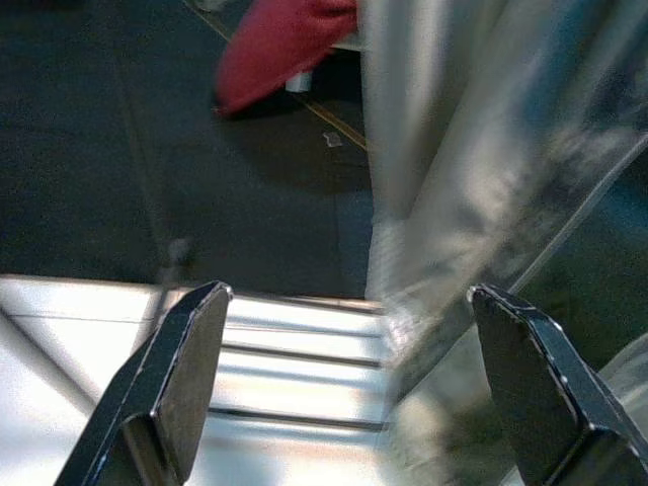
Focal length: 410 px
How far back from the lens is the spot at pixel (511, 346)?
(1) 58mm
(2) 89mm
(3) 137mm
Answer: 2
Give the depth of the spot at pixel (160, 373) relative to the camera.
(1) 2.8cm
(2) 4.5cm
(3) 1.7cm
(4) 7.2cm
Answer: 4
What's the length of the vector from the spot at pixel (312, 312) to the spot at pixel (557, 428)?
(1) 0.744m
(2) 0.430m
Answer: 1
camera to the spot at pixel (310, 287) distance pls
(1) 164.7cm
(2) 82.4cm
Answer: 2
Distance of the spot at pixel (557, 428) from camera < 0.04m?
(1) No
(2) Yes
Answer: 1
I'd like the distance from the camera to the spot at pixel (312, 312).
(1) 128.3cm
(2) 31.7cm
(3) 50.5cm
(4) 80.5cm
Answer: 4
